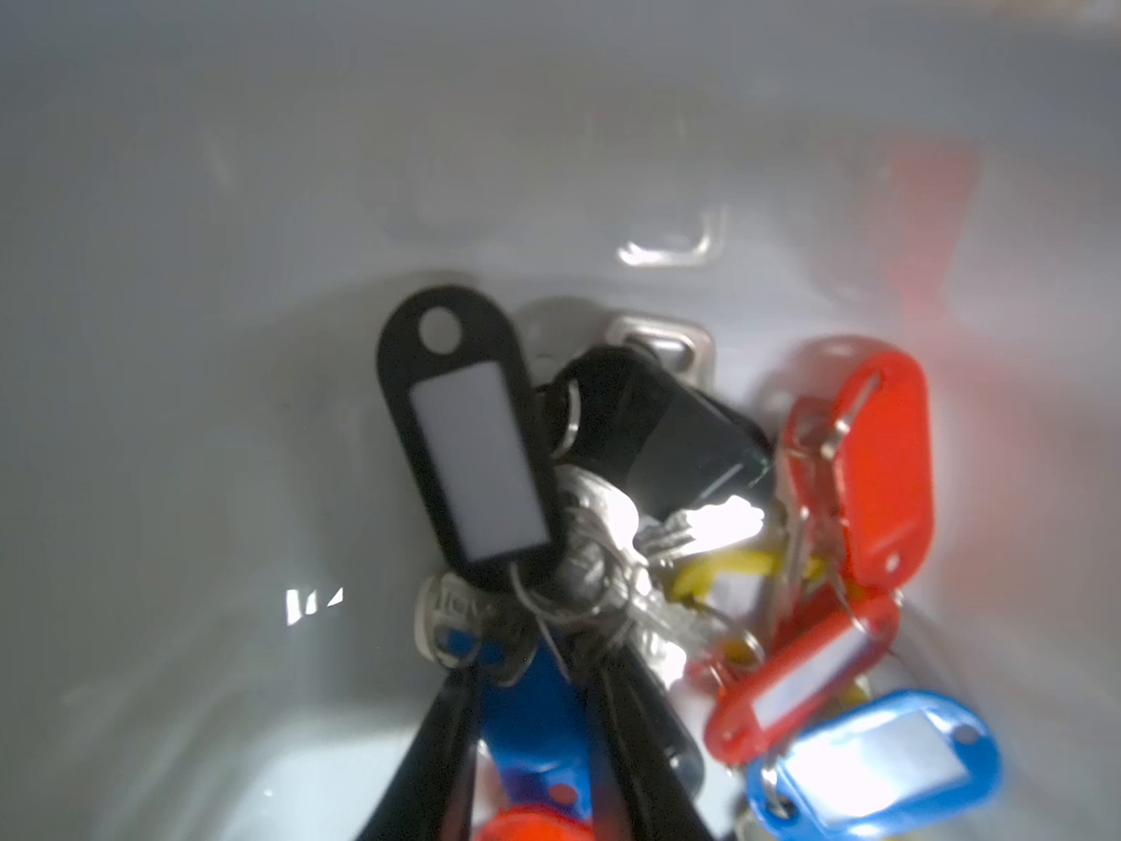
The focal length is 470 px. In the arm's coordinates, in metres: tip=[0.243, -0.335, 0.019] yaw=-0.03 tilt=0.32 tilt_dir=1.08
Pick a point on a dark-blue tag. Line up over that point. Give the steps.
Dark-blue tag: pixel (530, 727)
Where the gripper would land: (548, 686)
Gap right in the image: about -0.005 m
Gap up in the image: about 0.001 m
Image right, in the arm's axes = (cos(yaw), sin(yaw)) = (cos(-0.03), sin(-0.03)) = (1.000, -0.030)
Image up, in the arm's axes = (-sin(yaw), cos(yaw)) = (0.030, 1.000)
Move = gap right * image right + gap up * image up = -0.005 * (1.000, -0.030) + 0.001 * (0.030, 1.000) = (-0.005, 0.001) m
New position = tip + move = (0.243, -0.335) + (-0.005, 0.001) = (0.238, -0.334) m
Length of the move = sqrt((-0.005)^2 + 0.001^2) = 0.005 m
Already lined up (within 0.02 m)? 0.005 < 0.02, so yes
